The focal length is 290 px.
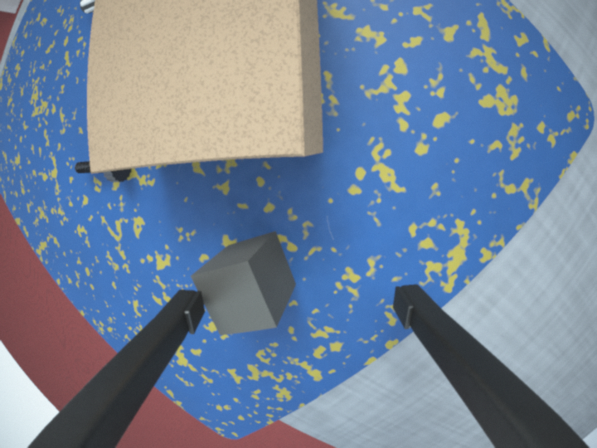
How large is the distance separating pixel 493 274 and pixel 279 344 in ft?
0.435

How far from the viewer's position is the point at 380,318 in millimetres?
149

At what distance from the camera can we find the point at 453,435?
169mm

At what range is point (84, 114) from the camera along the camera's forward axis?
0.153m

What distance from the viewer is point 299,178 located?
13.7 cm

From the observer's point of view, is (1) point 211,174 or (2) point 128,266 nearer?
(1) point 211,174

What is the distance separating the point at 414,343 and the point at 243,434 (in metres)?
0.174

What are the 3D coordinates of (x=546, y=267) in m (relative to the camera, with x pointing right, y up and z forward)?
(0.145, -0.026, 0.124)

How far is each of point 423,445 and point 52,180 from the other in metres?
0.381

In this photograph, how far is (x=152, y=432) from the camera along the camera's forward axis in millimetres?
1650

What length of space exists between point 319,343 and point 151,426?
2369 millimetres

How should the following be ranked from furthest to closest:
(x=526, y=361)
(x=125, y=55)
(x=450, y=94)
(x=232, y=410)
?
(x=232, y=410) > (x=526, y=361) > (x=450, y=94) > (x=125, y=55)

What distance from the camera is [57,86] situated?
0.499ft

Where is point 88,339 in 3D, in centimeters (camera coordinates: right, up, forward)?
(-140.3, -77.2, 145.8)

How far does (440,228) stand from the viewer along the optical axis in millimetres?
130

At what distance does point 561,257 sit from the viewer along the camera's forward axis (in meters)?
0.120

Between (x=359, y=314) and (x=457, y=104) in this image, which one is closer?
(x=457, y=104)

